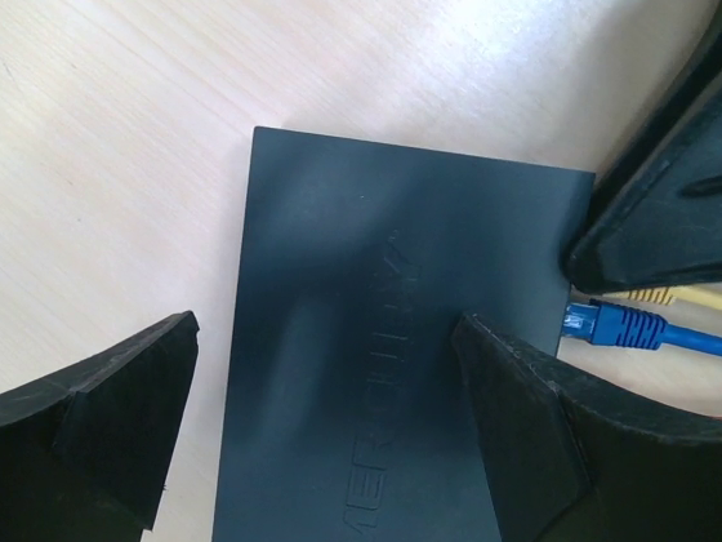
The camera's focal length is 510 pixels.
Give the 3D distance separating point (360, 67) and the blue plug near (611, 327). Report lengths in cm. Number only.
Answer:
11.1
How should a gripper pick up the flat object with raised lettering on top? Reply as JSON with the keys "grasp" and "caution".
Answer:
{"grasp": "hold it by two opposite side edges and lift it level", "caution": "avoid pulling on the cables next to it"}
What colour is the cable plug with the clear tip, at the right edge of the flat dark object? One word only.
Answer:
Blue
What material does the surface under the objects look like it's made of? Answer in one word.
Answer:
Wood
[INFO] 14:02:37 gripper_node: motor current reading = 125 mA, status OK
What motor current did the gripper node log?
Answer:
125 mA
